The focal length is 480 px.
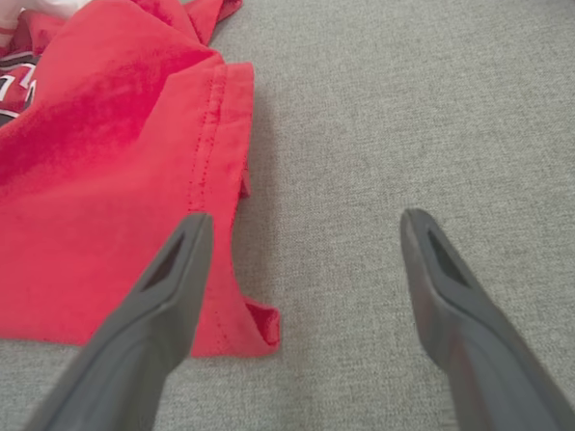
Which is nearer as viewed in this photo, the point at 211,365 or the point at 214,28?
the point at 211,365

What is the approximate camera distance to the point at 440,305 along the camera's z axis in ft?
0.264

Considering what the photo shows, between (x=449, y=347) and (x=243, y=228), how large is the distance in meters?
0.117

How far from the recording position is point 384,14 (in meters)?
0.250

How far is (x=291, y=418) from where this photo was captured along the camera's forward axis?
14.1 centimetres

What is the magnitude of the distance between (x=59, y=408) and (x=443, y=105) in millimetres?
178

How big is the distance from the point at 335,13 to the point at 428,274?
21.8 cm

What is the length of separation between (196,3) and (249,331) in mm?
218

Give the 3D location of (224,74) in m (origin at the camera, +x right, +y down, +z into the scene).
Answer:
(-0.024, -0.054, 0.182)

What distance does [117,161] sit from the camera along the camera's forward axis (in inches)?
7.91

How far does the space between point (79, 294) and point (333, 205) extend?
99 millimetres

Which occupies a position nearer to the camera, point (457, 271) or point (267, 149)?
point (457, 271)

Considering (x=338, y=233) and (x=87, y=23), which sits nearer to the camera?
(x=338, y=233)

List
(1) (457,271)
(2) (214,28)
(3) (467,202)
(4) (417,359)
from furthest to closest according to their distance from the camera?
1. (2) (214,28)
2. (3) (467,202)
3. (4) (417,359)
4. (1) (457,271)

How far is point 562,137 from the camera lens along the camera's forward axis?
0.170 meters

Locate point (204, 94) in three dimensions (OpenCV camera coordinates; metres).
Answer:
(-0.031, -0.046, 0.178)

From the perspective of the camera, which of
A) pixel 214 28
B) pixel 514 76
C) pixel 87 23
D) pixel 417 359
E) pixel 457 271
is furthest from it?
pixel 214 28

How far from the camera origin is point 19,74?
0.259 metres

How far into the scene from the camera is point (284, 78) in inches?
9.20

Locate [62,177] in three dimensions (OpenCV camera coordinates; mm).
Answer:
(-95, -16, 205)

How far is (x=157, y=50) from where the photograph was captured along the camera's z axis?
210 mm

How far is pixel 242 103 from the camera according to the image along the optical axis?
0.567 feet

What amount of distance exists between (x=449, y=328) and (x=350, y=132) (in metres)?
0.134
